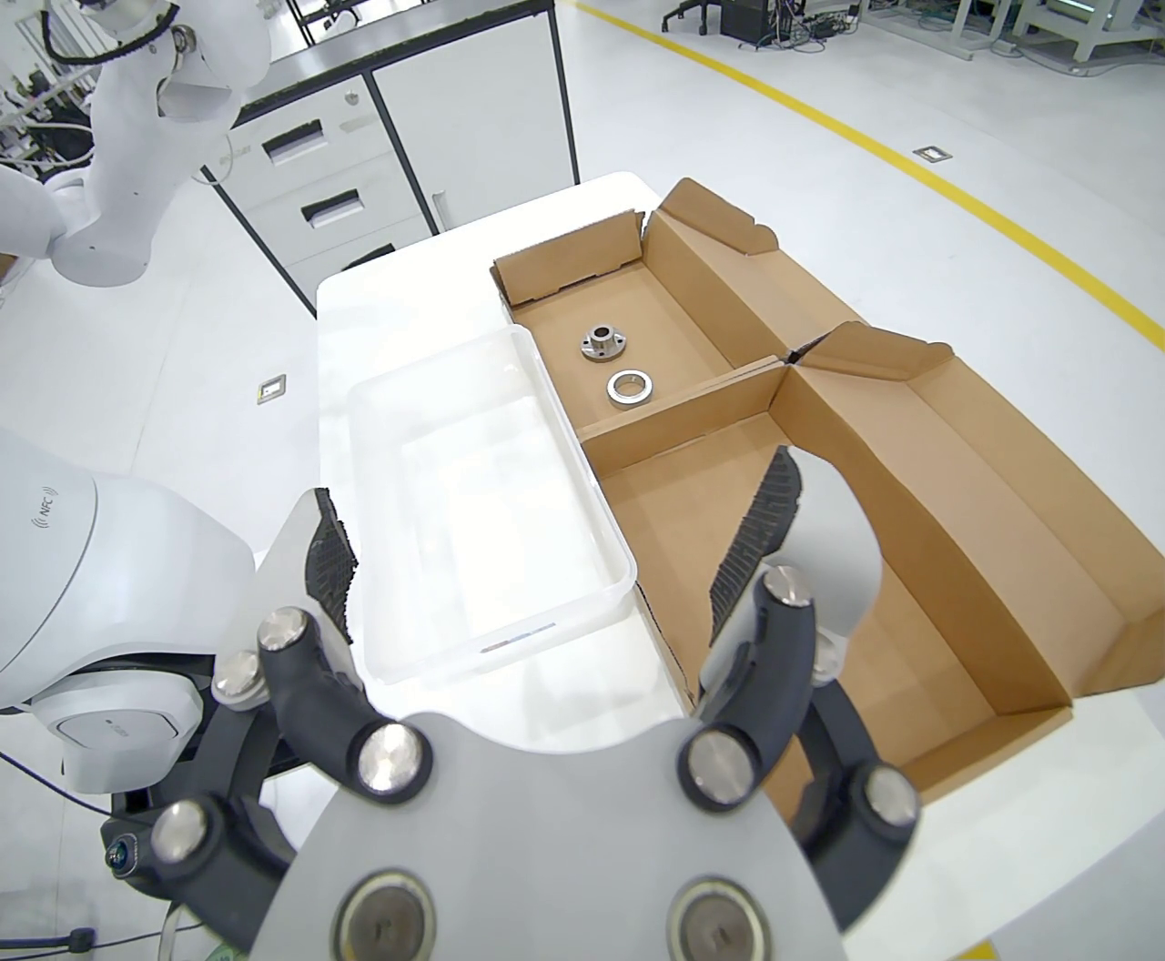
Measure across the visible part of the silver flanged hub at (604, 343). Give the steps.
Real size ≈ 5.4 cm
Edges: (581, 343), (625, 343)
Apparent size = 625 − 581 = 44 px
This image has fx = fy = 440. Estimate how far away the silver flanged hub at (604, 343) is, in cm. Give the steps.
Distance = focal length × real size / apparent size = 440 × 5.4 / 44 = 54.0 cm
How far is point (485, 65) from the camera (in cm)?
81.4
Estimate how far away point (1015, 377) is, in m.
1.151
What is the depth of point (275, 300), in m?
1.993
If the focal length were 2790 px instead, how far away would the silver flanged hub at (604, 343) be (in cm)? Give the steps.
Distance = focal length × real size / apparent size = 2790 × 5.4 / 44 = 342.4 cm
